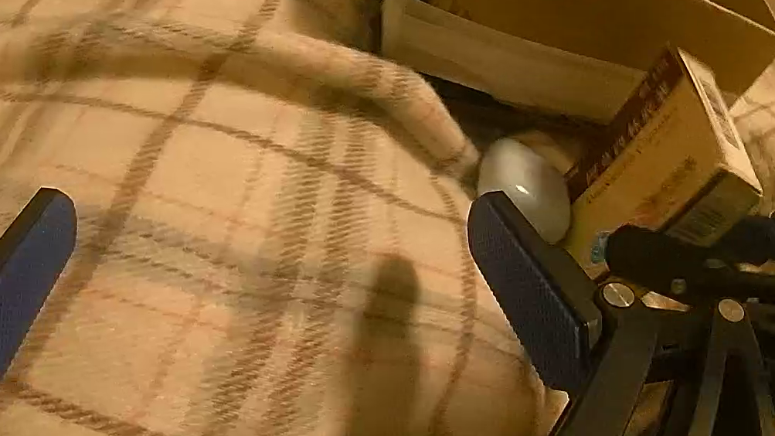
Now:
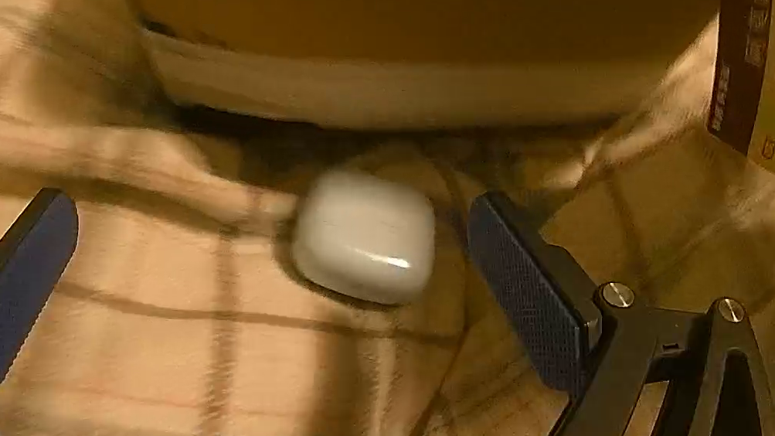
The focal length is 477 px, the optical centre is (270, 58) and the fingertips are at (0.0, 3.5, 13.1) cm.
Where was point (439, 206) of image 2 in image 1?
[569, 182]
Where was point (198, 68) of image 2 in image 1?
[430, 34]
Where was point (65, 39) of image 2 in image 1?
out of view
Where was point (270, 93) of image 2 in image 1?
[478, 63]
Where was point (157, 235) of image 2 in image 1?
[400, 154]
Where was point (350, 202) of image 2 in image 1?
[518, 165]
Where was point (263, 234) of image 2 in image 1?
[455, 177]
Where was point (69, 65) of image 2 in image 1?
[315, 14]
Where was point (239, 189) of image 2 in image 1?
[459, 131]
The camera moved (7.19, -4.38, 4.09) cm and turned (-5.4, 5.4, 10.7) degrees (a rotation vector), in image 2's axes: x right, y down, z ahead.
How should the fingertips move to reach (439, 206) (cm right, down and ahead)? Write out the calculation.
Match in image 1: (569, 182)
Lens distortion: noticeable, but triangulation still works here
Corrected for the turn = (569, 182) rotated by (5.4, -5.4, -10.7) degrees = (519, 81)
Disparity in y = 81 - 206 = -125 px
Pixels from centre = 81 - 58 = 23 px
Depth = (focal length · move down - pixels from centre · move ahead) / disparity = (477 · (-4.38) - 23 · 4.09) / (-125) = (-2089.26 - 94.07) / (-125) = -2183.33 / (-125) = 17.5 cm
Right of the camera ≈ 6.7 cm
Down from the camera ≈ 5.9 cm
Offset = (right, down, depth) - fingertips = (6.7, 5.9, 17.5) - (0.0, 3.5, 13.1) = (6.7, 2.4, 4.4) cm
Would the fingertips close on that exact spot? no
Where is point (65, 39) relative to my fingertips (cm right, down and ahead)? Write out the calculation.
Match in image 1: out of view, so can't triangulate
Estimated depth ≈ 18.1 cm
Right of the camera ≈ -8.3 cm
Down from the camera ≈ -0.8 cm
Offset = (right, down, depth) - fingertips = (-8.3, -0.8, 18.1) - (0.0, 3.5, 13.1) = (-8.3, -4.3, 5.0) cm
Would the fingertips close on that exact spot? no
